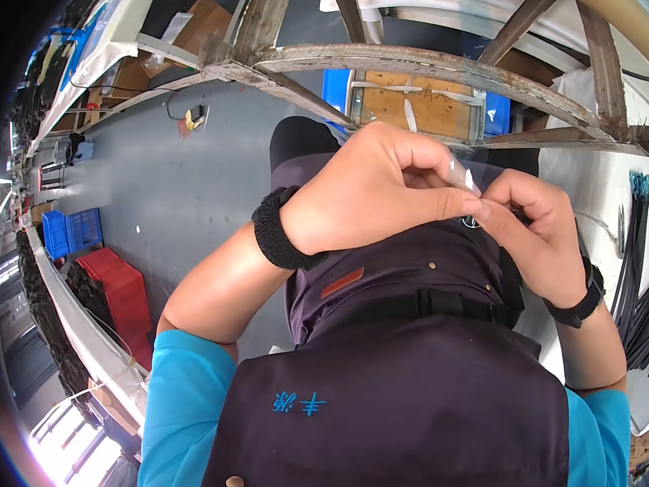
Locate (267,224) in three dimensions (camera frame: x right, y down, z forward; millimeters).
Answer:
(-37, -12, 157)

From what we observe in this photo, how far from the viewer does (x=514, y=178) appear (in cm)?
12.7

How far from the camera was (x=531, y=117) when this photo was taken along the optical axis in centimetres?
60.6

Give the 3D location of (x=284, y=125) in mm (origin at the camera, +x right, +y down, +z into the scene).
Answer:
(-94, -252, 494)

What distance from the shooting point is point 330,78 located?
574 mm

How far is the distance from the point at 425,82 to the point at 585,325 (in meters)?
0.62

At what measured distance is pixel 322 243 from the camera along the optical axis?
0.492ft

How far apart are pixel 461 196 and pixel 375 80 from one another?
0.55m

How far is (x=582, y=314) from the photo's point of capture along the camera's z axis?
111mm

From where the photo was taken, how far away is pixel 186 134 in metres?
1.16

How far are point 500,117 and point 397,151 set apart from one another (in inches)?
23.58

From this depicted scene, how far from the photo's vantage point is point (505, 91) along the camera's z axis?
0.345ft

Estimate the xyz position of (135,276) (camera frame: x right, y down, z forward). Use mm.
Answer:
(-1485, 236, 1513)

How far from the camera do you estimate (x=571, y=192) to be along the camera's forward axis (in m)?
0.30

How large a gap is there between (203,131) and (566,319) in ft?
4.83

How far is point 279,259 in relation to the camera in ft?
0.53

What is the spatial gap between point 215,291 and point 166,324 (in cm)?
10.8

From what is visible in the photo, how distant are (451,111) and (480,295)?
18.72 inches
